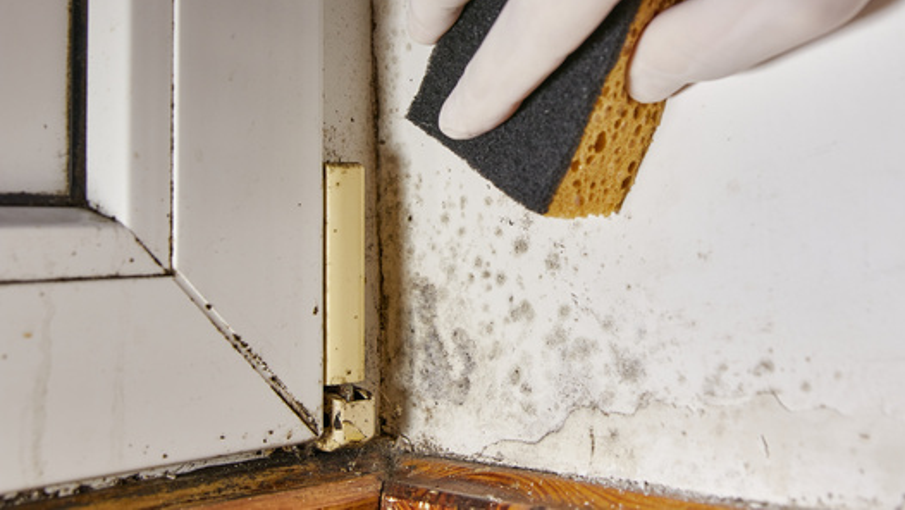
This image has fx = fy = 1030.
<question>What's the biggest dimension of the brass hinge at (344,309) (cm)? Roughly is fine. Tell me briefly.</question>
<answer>10 cm, roughly.</answer>
